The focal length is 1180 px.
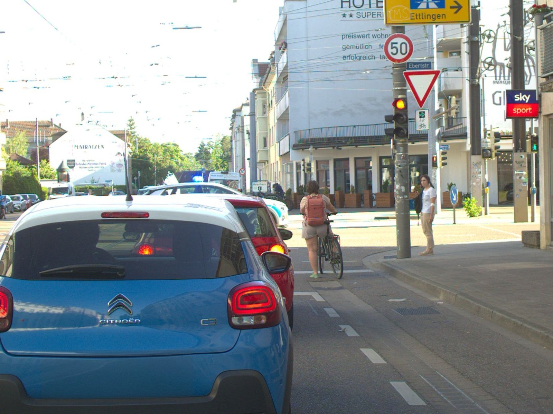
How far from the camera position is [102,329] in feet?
18.4

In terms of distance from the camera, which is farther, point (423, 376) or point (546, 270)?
point (546, 270)

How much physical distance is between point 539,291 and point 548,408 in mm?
7187

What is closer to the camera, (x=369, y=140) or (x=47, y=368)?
(x=47, y=368)

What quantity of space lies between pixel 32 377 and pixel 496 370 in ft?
17.2

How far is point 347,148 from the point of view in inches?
2889

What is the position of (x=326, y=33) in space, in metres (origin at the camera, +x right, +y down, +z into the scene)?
(3.13, -10.72, 73.72)

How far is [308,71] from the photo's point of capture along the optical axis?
73988mm

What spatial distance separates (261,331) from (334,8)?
227ft

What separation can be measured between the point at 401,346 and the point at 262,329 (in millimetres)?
6312

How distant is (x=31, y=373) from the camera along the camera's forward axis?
5550mm

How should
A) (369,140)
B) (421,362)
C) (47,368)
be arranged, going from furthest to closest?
(369,140) > (421,362) > (47,368)

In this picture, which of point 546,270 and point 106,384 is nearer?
point 106,384

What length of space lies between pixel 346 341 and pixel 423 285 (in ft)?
20.9

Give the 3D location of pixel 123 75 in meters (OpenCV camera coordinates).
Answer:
(-5.23, -4.50, 40.62)

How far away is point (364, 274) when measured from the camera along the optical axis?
68.6 ft

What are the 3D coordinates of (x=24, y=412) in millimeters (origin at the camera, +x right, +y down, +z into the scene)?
(-1180, 956, 5558)

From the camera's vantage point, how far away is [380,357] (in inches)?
425

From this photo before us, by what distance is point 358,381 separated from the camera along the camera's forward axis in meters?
9.48

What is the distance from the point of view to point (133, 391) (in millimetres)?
5531

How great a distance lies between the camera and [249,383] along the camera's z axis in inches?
221

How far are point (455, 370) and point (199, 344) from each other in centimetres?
489

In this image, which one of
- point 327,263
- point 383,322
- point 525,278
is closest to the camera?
point 383,322
